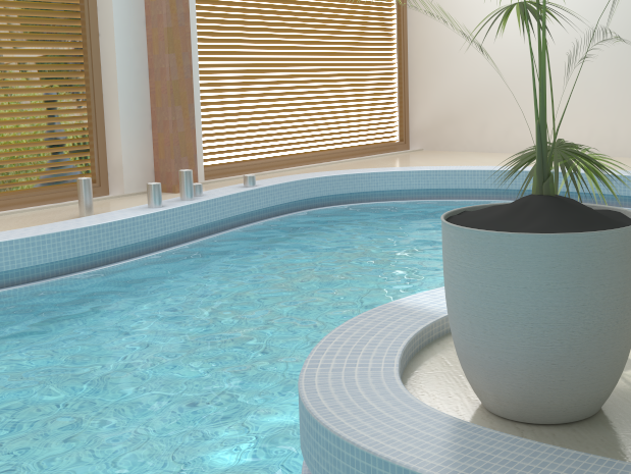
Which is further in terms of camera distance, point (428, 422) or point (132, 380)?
point (132, 380)

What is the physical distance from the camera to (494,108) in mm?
12049

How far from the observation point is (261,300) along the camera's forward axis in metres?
5.67

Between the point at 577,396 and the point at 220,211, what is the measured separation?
18.2 feet

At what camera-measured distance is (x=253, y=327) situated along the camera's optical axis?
5.06 m

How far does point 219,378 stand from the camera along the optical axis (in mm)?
4244

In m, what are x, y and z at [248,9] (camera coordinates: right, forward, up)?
(-0.78, 10.51, 2.64)

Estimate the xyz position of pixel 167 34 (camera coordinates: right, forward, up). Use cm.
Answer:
(-139, 864, 192)

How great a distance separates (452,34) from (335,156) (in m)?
2.46

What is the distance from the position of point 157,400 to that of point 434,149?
927 centimetres

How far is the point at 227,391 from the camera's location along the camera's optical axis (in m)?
4.07

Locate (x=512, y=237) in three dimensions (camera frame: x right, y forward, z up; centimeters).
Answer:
(58, 265, 0)

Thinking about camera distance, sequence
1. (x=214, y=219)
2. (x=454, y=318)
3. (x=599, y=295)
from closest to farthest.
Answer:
1. (x=599, y=295)
2. (x=454, y=318)
3. (x=214, y=219)

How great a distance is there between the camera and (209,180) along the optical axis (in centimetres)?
965

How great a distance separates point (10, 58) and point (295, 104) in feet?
13.0

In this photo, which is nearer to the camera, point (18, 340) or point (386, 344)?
point (386, 344)

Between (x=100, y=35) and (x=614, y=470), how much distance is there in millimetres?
7361

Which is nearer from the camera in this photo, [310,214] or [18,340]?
[18,340]

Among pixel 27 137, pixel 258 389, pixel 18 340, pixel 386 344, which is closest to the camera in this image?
pixel 386 344

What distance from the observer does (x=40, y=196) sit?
835 centimetres

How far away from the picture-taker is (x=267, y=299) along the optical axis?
224 inches

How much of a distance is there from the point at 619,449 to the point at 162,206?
5359 mm

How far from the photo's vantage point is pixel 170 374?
434 centimetres
